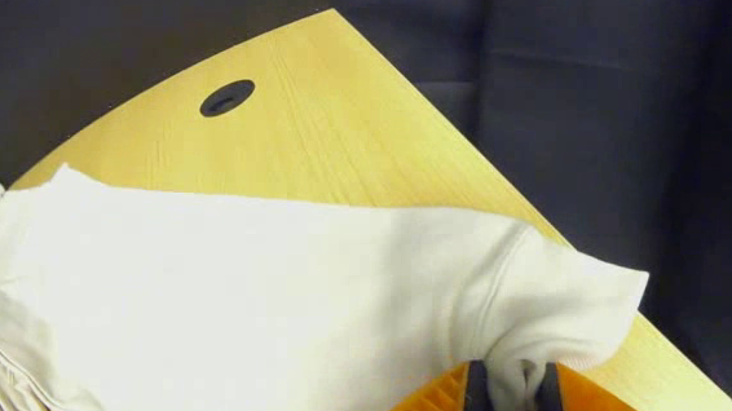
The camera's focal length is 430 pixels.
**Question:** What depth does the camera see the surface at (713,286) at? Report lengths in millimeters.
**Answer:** 330mm

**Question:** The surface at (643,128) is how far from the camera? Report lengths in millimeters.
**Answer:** 345mm

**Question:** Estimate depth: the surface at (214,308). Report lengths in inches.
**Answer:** 7.8in

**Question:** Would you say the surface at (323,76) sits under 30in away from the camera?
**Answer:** Yes

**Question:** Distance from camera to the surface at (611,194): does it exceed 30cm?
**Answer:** Yes

